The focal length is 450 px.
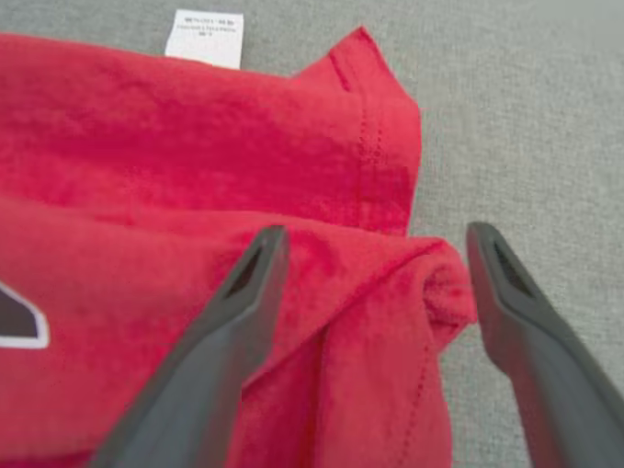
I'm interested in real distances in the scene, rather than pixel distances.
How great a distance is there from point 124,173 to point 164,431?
3.79 inches

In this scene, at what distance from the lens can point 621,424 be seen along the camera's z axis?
0.06 metres

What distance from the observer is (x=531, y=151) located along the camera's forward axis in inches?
6.99

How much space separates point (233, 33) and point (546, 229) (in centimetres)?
14.1

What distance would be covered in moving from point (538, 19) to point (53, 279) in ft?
0.80

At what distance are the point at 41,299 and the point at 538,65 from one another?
21.5 cm

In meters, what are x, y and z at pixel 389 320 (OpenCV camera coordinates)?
(0.019, 0.021, 0.112)

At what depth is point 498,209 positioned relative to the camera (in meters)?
0.16

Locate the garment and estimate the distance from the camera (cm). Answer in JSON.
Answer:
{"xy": [46, 129], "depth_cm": 13.7}

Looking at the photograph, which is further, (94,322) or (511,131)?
(511,131)

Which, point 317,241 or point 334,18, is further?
point 334,18

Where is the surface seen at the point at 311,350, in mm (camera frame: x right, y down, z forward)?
(0, 30, 118)

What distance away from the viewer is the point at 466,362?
13.9 centimetres

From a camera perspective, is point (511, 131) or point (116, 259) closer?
point (116, 259)

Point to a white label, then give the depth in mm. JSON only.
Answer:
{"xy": [204, 38], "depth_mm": 172}

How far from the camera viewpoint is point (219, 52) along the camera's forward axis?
16.9cm

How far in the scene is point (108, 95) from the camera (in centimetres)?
13.3

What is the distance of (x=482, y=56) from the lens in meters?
0.20

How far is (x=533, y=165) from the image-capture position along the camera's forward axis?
174 mm
